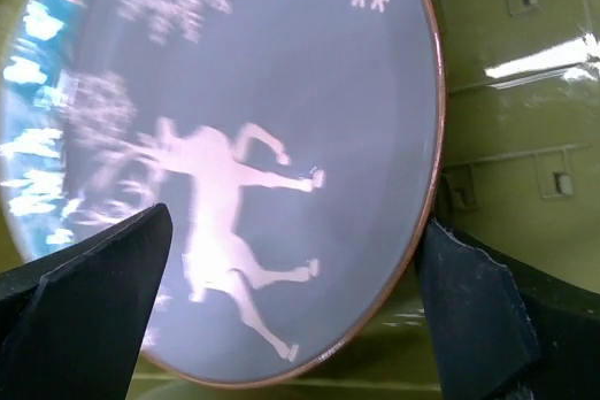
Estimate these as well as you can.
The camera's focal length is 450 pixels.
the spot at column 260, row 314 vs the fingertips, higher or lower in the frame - Lower.
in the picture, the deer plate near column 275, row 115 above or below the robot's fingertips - Above.
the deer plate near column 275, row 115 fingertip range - 4.0 cm.
